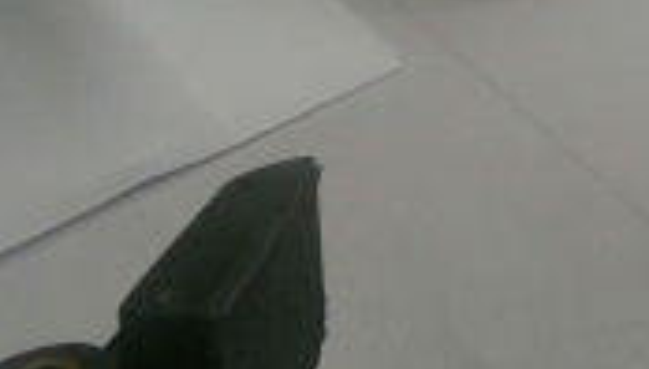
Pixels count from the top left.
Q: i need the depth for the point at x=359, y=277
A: 172 mm.
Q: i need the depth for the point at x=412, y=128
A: 200 mm.
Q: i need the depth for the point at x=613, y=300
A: 161 mm.
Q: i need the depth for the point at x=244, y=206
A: 89 mm.
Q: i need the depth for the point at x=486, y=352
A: 157 mm.
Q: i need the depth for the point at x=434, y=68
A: 215 mm.
